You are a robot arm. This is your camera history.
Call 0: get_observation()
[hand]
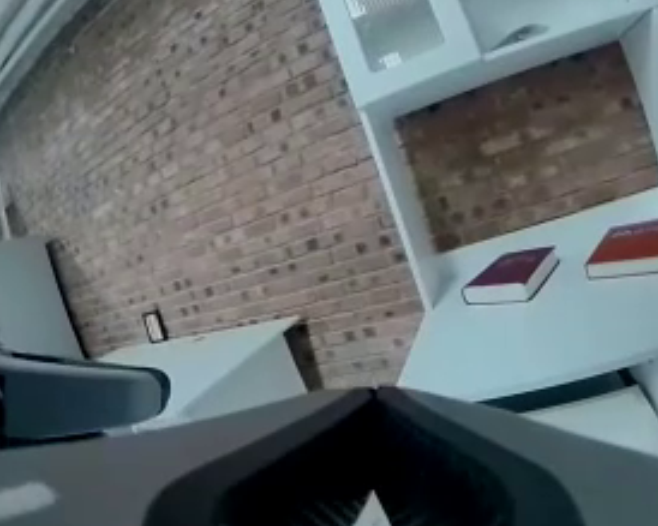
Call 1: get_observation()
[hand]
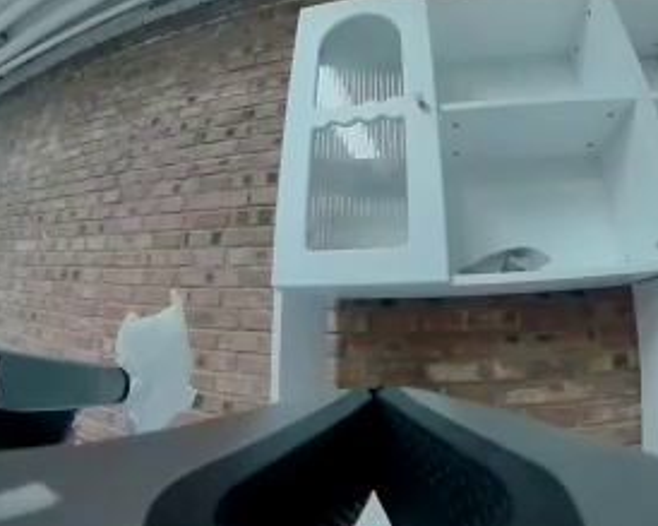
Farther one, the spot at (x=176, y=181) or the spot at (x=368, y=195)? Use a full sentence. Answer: Between the spot at (x=176, y=181) and the spot at (x=368, y=195), the greater distance from the camera belongs to the spot at (x=176, y=181).
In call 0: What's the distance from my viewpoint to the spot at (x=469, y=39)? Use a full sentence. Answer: The spot at (x=469, y=39) appears at a camera distance of 0.630 m.
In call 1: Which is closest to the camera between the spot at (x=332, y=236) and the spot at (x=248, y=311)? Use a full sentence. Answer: In the comparison between the spot at (x=332, y=236) and the spot at (x=248, y=311), the closer to the camera is the spot at (x=332, y=236).
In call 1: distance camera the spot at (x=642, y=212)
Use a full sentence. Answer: From where the picture was taken, the spot at (x=642, y=212) is about 0.529 m away.
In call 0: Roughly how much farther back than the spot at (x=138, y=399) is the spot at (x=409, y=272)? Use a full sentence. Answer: Seen from the camera, the spot at (x=409, y=272) lies further off than the spot at (x=138, y=399) by about 0.985 m.
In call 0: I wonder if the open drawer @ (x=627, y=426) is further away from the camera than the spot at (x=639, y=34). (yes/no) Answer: no
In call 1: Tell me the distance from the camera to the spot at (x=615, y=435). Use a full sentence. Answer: The camera sees the spot at (x=615, y=435) at a depth of 0.653 m.
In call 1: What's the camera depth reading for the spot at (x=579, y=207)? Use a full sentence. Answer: Measured from the camera, the spot at (x=579, y=207) is 0.693 m away.
